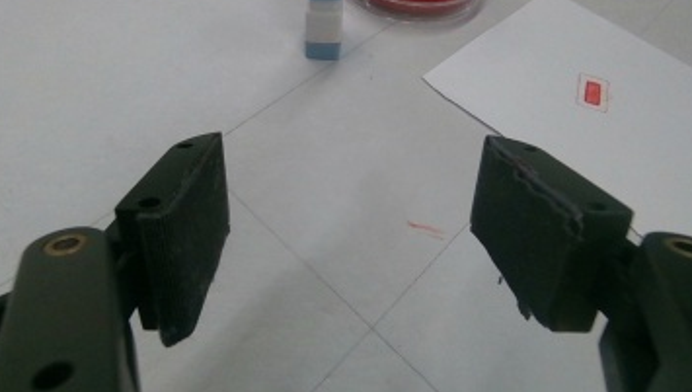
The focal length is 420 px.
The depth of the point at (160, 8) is 0.204 meters.
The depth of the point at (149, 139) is 0.163 meters.
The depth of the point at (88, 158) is 0.156 meters.
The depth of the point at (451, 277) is 0.145 meters.
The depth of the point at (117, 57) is 0.185 meters.
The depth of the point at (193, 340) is 0.126 meters.
